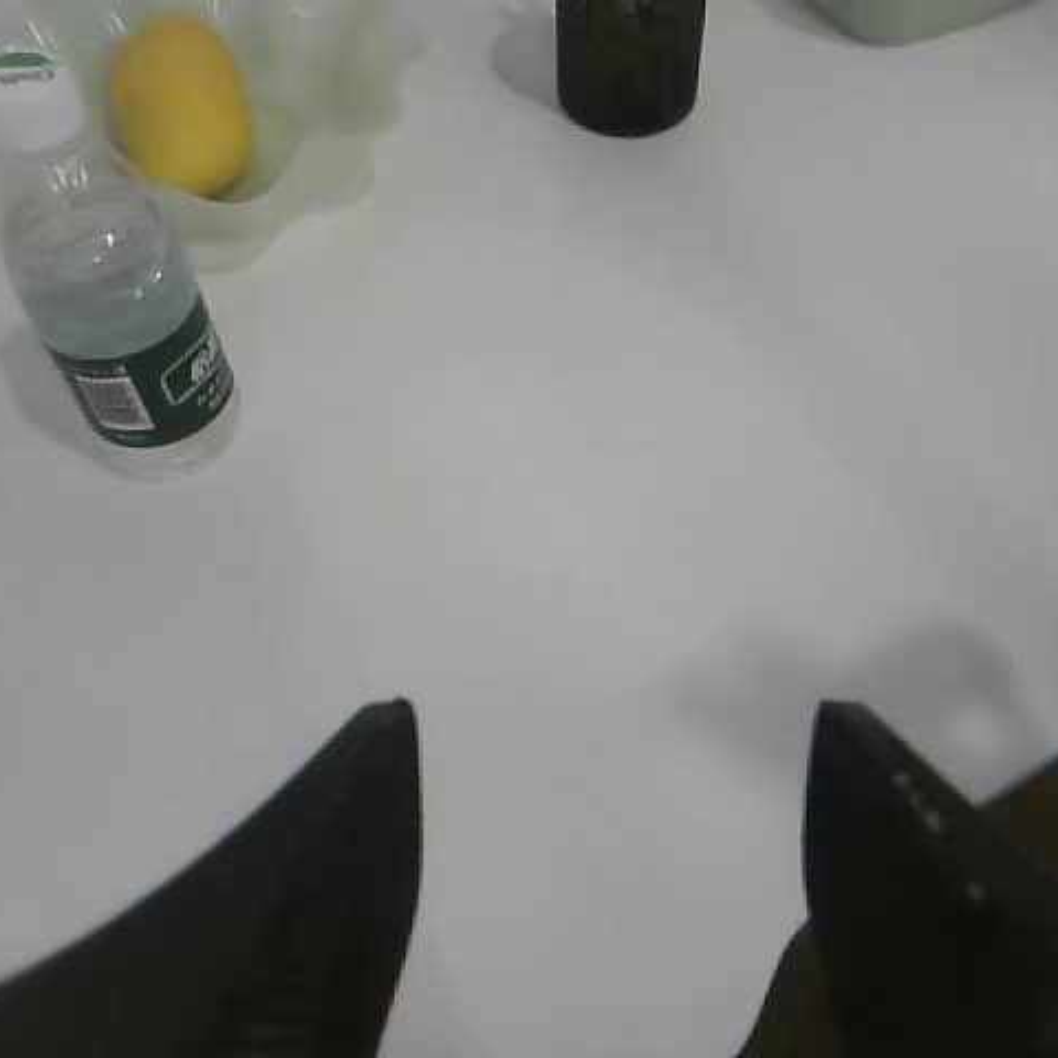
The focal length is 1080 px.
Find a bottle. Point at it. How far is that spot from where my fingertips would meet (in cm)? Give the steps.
Where the fingertips would meet: at (611, 809), depth ≈ 12.0 cm
Bottle: at (93, 254), depth ≈ 36.9 cm
Forward = object depth − fingertip depth = 36.9 − 12.0 = 24.9 cm
Right of the fingertips ≈ -17.0 cm
Down from the fingertips ≈ -11.5 cm
Distance = √(forward² + right² + down²) = √(24.9² + (-17.0)² + (-11.5)²) = 32.3 cm
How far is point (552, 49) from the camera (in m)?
0.633
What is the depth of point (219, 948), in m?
0.072
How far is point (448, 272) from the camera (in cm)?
52.8
